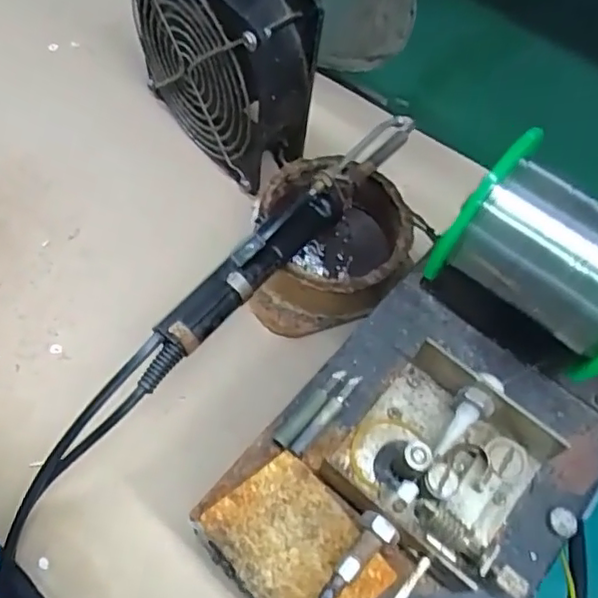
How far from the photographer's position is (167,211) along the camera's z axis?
0.381 m

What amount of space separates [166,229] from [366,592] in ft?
0.800

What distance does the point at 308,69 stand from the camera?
0.320m

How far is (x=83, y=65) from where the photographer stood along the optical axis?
438mm

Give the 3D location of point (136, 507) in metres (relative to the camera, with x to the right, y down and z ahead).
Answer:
(-0.079, 0.101, 0.283)

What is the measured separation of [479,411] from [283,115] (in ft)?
0.630

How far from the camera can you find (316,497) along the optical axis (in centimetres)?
22.5

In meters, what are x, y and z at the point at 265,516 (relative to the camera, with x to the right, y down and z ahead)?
(-0.013, 0.080, 0.220)

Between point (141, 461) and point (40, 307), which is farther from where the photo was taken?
point (40, 307)

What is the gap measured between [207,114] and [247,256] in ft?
0.369

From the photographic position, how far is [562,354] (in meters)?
0.246

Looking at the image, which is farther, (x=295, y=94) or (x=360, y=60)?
(x=360, y=60)

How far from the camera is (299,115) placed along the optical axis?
0.335 meters

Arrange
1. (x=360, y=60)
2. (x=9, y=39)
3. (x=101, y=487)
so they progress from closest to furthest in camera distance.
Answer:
(x=101, y=487)
(x=360, y=60)
(x=9, y=39)

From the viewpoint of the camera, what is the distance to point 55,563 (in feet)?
0.902

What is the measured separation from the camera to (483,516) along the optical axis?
0.231 m

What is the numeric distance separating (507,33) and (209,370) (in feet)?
1.075

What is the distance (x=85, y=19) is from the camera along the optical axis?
1.471 ft

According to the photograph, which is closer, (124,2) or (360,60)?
(360,60)

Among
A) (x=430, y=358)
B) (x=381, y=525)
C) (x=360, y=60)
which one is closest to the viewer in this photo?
(x=381, y=525)

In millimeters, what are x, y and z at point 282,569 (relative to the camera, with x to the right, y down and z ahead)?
(-7, 96, 212)

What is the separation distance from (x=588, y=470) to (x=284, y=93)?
0.734 ft
